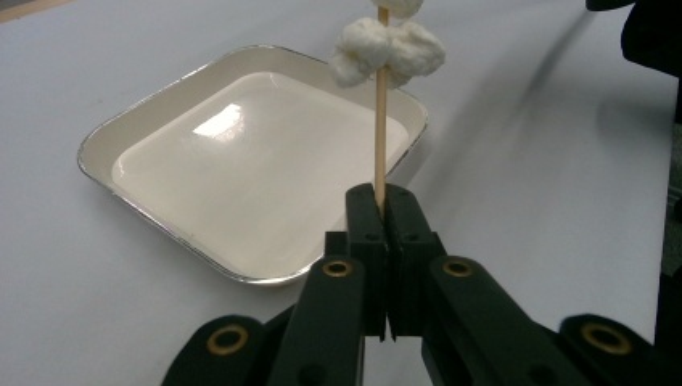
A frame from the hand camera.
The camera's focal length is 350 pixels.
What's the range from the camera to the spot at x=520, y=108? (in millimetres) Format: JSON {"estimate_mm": 240}
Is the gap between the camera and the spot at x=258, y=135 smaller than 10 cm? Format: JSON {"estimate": false}
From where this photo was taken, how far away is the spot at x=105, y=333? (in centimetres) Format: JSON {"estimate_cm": 13.7}
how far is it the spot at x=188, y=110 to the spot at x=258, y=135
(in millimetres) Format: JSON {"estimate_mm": 55}
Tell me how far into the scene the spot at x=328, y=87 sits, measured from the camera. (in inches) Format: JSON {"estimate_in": 9.5}
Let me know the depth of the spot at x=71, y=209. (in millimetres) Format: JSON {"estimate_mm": 177}
